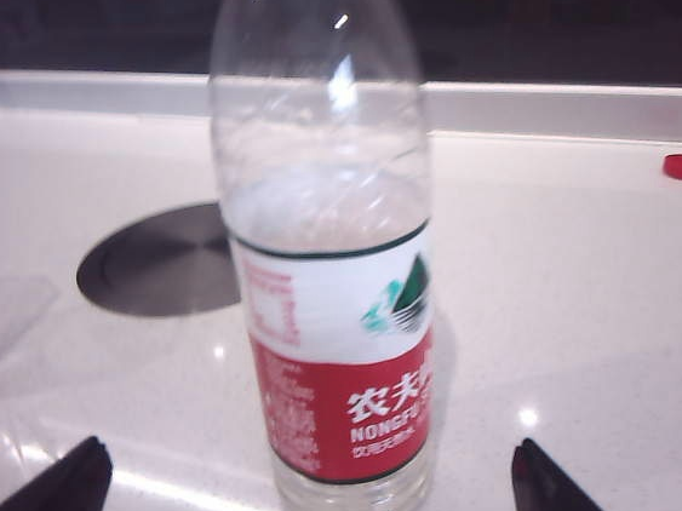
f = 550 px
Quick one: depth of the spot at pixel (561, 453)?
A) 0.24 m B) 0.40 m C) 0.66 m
A) 0.24 m
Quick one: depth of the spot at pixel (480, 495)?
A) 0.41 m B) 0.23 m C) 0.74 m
B) 0.23 m
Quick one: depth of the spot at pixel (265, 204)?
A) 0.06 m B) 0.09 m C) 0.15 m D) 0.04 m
C) 0.15 m
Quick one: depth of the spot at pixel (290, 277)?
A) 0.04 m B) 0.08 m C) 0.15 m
C) 0.15 m
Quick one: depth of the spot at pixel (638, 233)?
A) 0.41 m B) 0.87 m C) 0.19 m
A) 0.41 m
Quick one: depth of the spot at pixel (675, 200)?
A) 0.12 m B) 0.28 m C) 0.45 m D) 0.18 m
C) 0.45 m
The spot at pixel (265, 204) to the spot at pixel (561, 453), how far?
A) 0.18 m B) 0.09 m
A) 0.18 m
